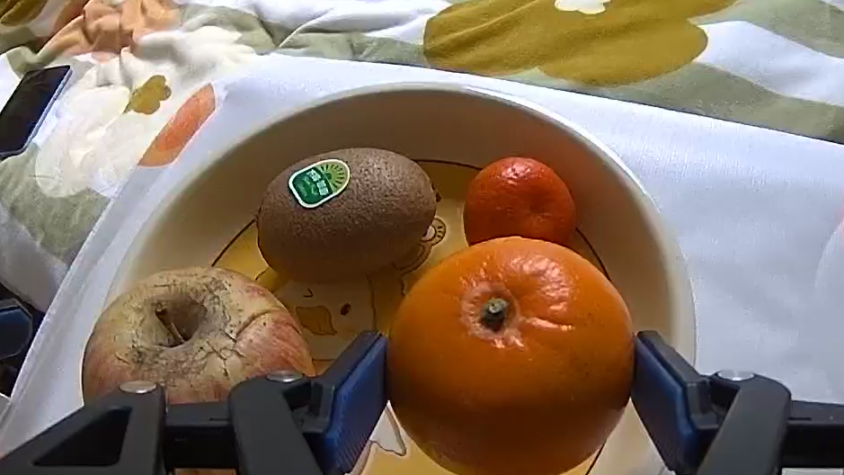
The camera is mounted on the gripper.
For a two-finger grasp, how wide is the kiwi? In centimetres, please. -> 4
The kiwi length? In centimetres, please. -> 6
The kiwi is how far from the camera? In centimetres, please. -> 21
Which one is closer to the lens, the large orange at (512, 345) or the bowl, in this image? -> large orange
